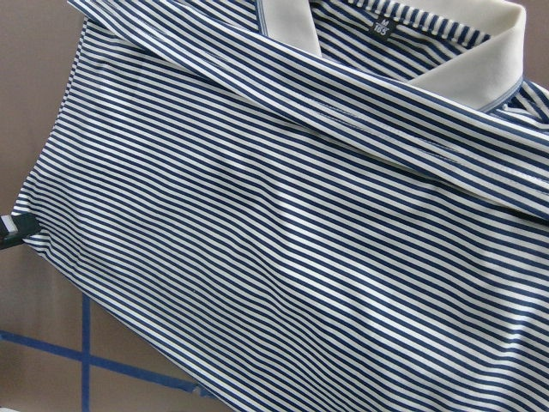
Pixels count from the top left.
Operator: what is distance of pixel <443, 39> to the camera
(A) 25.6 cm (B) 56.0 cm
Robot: A
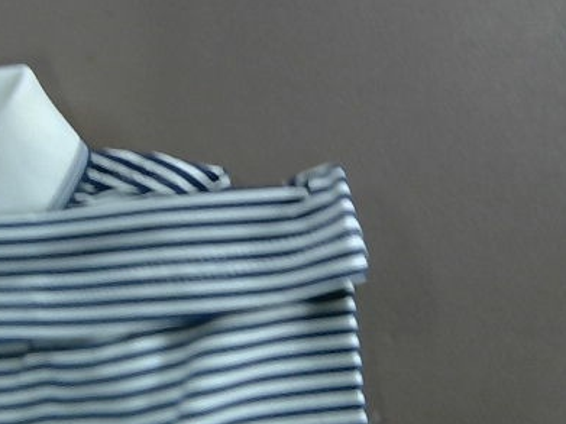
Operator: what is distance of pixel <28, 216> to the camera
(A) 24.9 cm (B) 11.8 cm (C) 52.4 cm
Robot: A
